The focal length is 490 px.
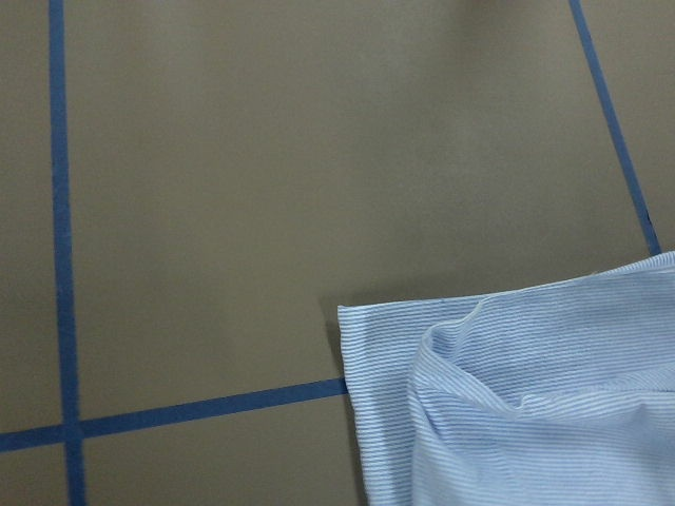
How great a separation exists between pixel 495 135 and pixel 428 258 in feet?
0.36

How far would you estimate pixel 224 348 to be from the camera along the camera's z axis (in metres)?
0.29

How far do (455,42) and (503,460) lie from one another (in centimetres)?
29.7

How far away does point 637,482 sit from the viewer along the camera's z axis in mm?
304

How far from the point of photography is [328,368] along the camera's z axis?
0.30 metres

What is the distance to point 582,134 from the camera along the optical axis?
1.201 feet

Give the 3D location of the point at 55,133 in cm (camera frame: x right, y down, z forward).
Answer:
(-18.2, -7.9, 31.5)

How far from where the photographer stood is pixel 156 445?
277 millimetres

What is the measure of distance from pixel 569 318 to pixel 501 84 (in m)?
0.18

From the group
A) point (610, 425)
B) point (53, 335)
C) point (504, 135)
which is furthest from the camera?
point (504, 135)

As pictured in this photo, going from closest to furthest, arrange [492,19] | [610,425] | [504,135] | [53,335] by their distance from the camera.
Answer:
1. [53,335]
2. [610,425]
3. [504,135]
4. [492,19]

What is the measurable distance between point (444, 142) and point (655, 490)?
26.3 cm

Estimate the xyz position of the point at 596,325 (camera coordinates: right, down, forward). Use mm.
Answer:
(172, 46, 327)

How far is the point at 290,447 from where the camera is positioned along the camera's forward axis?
286 mm

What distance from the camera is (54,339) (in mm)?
284

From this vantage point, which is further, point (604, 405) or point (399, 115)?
point (399, 115)

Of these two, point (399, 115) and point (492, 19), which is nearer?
point (399, 115)

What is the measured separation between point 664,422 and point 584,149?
0.638ft

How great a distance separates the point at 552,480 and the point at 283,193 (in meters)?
0.24

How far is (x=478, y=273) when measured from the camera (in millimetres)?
329

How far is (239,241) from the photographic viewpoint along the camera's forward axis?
31.3cm

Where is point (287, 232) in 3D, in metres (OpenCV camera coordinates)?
(-0.033, -0.015, 0.318)

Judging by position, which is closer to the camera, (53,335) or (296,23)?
(53,335)
